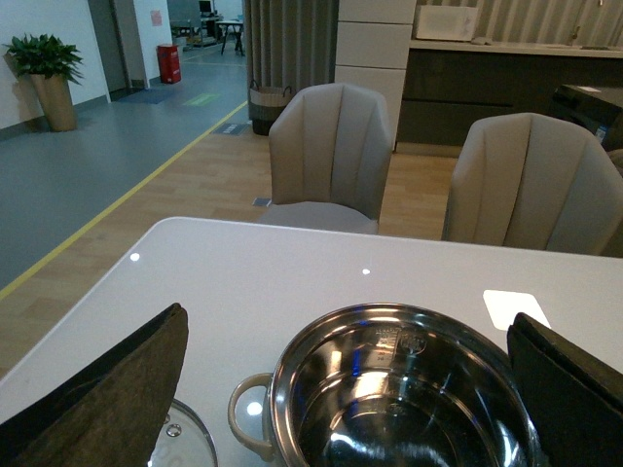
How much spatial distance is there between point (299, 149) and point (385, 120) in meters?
0.352

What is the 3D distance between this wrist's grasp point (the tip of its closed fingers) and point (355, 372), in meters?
0.353

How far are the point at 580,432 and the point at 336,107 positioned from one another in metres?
1.514

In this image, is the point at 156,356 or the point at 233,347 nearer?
the point at 156,356

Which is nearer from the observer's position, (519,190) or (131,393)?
(131,393)

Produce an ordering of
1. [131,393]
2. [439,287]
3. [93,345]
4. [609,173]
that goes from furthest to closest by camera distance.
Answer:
[609,173]
[439,287]
[93,345]
[131,393]

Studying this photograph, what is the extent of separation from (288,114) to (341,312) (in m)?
1.203

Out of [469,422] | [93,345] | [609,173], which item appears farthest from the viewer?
[609,173]

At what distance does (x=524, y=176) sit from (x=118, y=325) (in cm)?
115.4

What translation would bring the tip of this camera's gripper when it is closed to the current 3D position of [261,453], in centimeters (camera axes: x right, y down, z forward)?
(-5.1, 16.1, 22.7)

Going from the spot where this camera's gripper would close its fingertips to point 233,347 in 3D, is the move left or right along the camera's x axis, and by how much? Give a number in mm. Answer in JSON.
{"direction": "left", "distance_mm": 121}

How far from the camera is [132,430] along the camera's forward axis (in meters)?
0.076

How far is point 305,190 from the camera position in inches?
64.32

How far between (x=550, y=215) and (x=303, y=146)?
89.4cm

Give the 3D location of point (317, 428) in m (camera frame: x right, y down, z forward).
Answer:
(0.007, 0.195, 0.398)

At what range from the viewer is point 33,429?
5.9cm

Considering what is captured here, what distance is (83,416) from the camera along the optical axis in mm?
62

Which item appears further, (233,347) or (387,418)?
(233,347)

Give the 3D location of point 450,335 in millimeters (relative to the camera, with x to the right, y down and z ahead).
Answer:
(145, 100, 404)

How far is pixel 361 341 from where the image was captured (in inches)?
16.49

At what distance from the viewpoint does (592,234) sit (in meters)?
1.108

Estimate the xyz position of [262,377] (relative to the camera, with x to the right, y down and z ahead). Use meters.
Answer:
(-0.046, 0.130, 0.368)

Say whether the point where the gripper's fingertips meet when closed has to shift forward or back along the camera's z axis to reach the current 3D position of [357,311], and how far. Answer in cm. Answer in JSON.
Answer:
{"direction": "forward", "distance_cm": 31.9}

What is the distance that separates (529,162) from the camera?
3.813 ft

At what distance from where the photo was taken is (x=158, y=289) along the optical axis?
676 millimetres

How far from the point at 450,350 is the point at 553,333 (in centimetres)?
33.9

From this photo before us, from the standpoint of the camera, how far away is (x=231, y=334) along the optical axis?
0.584 meters
